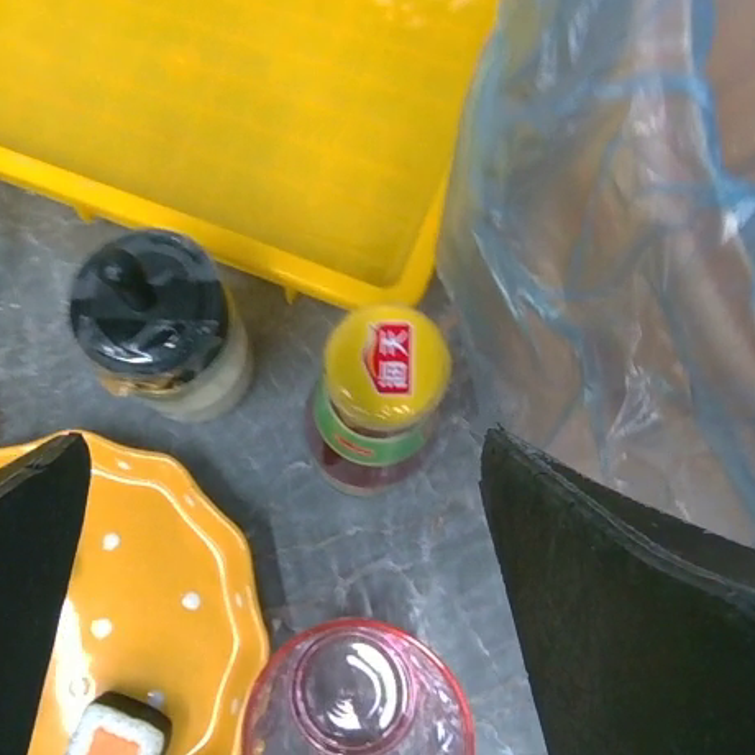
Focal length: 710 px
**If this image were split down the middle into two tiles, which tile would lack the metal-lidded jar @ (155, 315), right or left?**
right

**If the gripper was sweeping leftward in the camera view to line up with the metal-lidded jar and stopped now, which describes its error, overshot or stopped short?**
stopped short

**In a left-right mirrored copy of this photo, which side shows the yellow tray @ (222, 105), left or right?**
right

